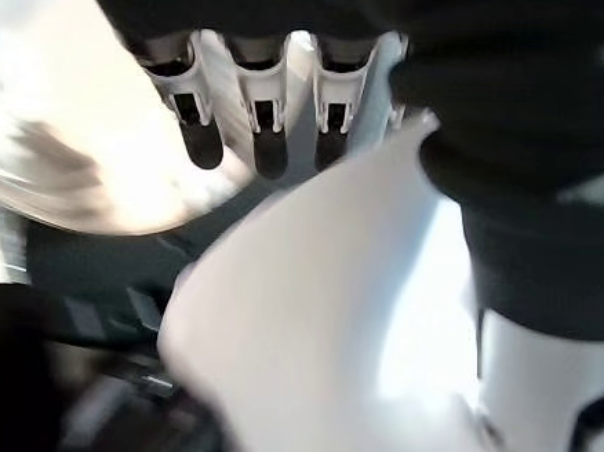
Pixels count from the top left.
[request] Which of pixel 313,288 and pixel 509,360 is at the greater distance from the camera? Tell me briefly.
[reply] Pixel 313,288 is deeper.
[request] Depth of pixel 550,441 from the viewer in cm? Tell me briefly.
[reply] 8.6 cm.
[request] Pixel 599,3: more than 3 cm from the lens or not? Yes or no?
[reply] Yes.
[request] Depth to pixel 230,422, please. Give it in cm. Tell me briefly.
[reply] Its depth is about 12.0 cm.
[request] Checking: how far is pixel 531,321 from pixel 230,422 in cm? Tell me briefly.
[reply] About 8.7 cm, straight-line.
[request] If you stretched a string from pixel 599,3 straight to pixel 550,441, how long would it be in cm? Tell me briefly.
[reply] Close to 8.0 cm.
